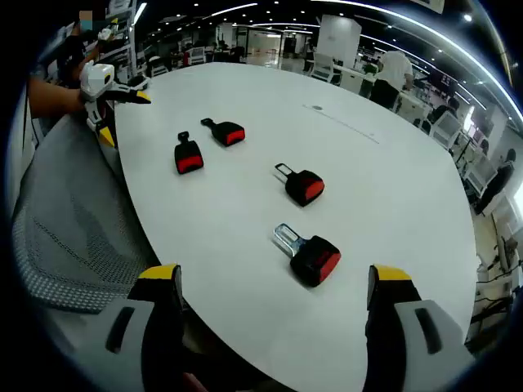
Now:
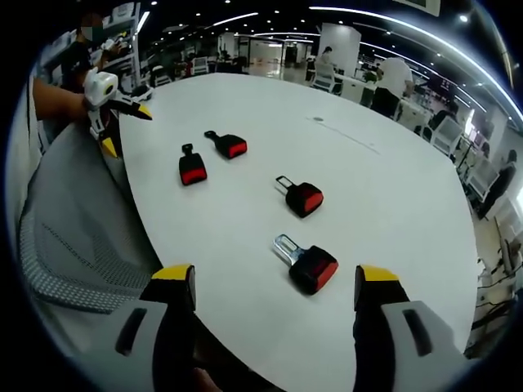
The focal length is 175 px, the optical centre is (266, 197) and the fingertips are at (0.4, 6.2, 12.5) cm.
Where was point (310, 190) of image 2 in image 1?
[310, 178]
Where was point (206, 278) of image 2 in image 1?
[202, 269]
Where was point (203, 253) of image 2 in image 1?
[199, 244]
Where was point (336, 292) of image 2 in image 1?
[339, 285]
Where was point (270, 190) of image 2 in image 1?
[269, 178]
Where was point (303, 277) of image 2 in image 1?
[305, 268]
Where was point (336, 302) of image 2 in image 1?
[339, 295]
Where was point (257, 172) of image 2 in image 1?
[255, 160]
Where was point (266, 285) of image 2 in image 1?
[266, 277]
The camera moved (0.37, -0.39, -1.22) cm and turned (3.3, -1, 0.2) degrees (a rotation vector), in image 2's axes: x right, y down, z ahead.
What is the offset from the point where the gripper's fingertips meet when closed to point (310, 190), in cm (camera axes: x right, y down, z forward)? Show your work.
In image 1: (310, 178)
Lens distortion: small
Corrected for the turn = (310, 178) rotated by (-3.3, 1, -0.2) degrees = (313, 188)
Parallax in x = 313 - 310 = 3 px, too small to triangulate
Estimated depth ≈ 28.9 cm
Right of the camera = (x - centre x) × depth / focal length = (310 - 266) × 28.9 / 175 = 7.3 cm
Down from the camera = (y - centre y) × depth / focal length = (190 - 197) × 28.9 / 175 = -1.2 cm
From the fingertips = (right, down, depth) - fingertips = (7.3, -1.2, 28.9) - (0.4, 6.2, 12.5) = (6.9, -7.4, 16.4) cm
If I closed now, would that point be between the fingertips? no
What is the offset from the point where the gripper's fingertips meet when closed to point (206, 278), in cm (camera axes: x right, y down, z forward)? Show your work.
In image 1: (202, 269)
Lens distortion: too large to triangulate
Estimated depth ≈ 20.2 cm
Right of the camera ≈ -7.9 cm
Down from the camera ≈ 10.6 cm
From the fingertips = (right, down, depth) - fingertips = (-7.9, 10.6, 20.2) - (0.4, 6.2, 12.5) = (-8.3, 4.4, 7.7) cm
If I closed now, would that point be between the fingertips? no
